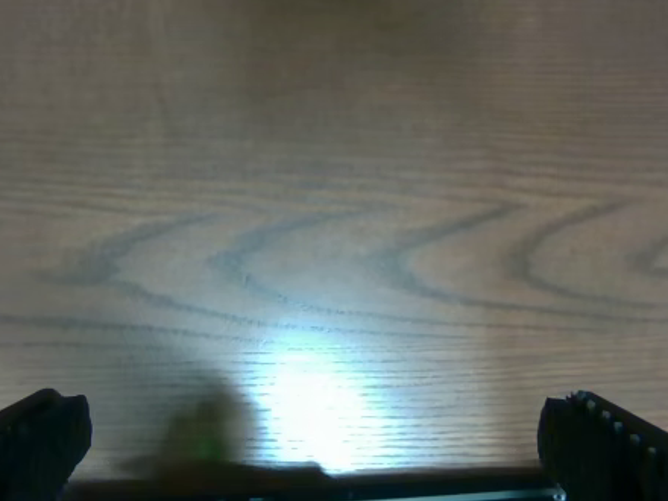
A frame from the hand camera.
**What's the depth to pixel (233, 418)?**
35.6 cm

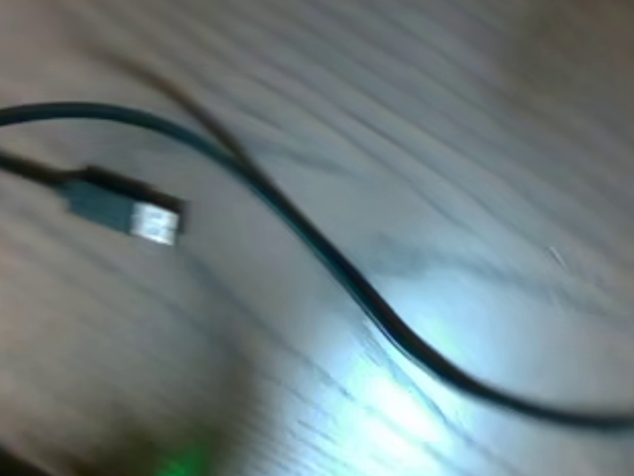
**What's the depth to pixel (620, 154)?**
18.1 cm

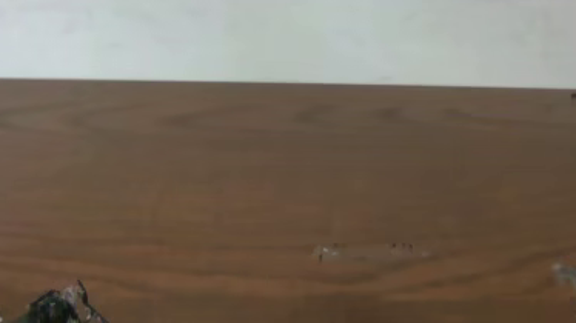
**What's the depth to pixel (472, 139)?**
49.8 cm

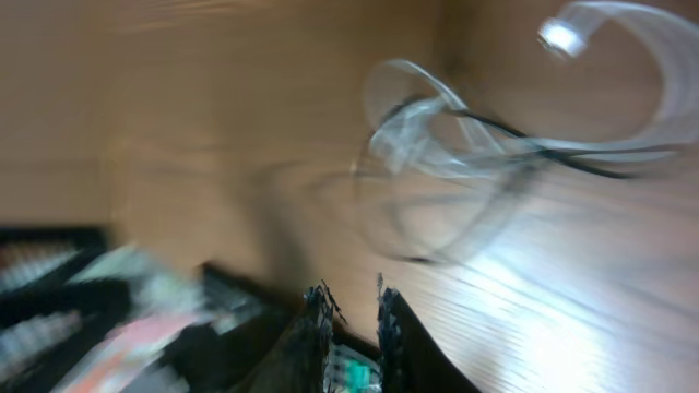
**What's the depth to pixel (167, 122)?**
64.5 cm

